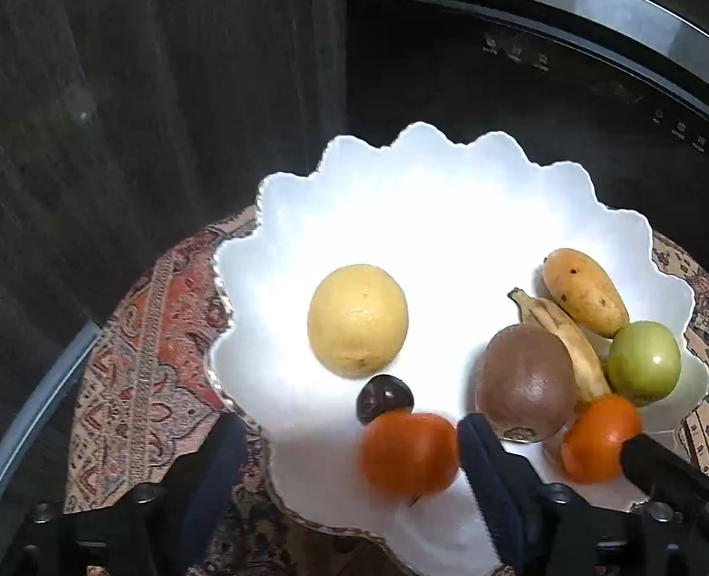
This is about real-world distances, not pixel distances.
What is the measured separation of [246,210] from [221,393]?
20.5cm

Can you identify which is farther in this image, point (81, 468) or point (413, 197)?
point (413, 197)

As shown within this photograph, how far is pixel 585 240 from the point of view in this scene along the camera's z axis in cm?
23.9

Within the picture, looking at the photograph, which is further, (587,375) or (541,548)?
(587,375)

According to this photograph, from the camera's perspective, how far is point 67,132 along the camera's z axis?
208 mm

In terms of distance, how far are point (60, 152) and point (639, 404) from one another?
426 millimetres

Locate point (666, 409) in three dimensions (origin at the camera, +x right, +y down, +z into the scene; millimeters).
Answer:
(178, 64, 154)

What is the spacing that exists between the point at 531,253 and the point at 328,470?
20.5 centimetres

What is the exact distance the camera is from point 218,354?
0.504 feet

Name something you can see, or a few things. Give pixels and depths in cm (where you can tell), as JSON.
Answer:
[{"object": "pale floor strip", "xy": [16, 457]}, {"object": "scalloped white bowl", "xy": [418, 198], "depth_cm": 26.6}]

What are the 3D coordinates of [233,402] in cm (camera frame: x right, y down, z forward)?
(-4.9, 4.6, 14.3)

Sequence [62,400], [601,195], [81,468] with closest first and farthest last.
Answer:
[81,468] → [62,400] → [601,195]

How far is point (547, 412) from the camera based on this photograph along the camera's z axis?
158 millimetres

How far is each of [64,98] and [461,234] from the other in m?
0.315

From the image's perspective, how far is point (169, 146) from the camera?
31.0cm

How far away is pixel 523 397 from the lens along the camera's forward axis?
6.26 inches

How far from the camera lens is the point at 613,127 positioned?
308 millimetres

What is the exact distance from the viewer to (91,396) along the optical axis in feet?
0.671
